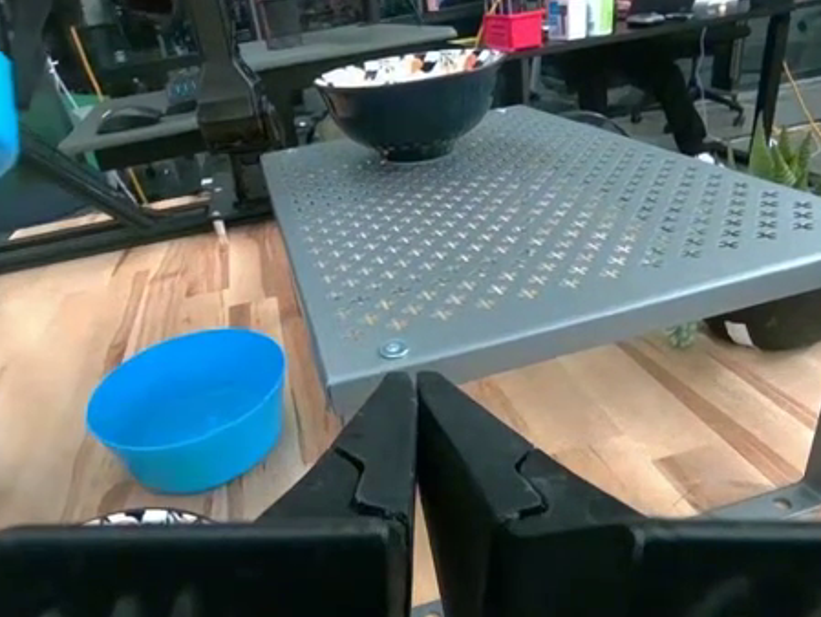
Question: Does the blue bowl seen at x=187, y=405 stretch wider than 5 centimeters? True or false?
Answer: True

Question: distance camera the blue bowl seen at x=187, y=405
Answer: 40.9 centimeters

